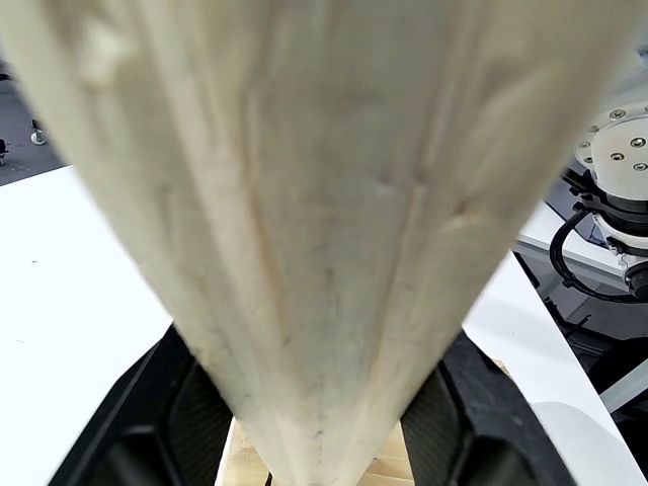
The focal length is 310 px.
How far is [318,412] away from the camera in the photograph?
0.064 metres

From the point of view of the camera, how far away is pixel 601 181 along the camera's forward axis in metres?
0.196

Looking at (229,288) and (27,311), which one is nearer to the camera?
(229,288)

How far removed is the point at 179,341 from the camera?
6.1 centimetres

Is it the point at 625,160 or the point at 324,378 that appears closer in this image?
the point at 324,378

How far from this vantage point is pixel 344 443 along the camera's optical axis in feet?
0.237

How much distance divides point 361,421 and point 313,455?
19 mm

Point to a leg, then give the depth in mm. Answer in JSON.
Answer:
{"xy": [324, 203], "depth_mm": 41}

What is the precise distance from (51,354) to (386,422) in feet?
0.798

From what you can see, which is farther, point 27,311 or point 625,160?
point 27,311

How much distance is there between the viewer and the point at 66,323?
0.748 feet

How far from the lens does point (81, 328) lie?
0.229 m

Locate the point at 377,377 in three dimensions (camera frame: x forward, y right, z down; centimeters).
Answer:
(5.9, 1.0, 2.1)

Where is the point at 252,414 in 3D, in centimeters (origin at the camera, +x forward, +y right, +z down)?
(6.6, -1.5, 3.2)

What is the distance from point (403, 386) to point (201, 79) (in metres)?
0.060

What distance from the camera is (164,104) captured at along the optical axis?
0.120 ft

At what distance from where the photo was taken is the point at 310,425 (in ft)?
0.221

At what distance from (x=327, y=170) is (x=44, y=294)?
0.300 metres
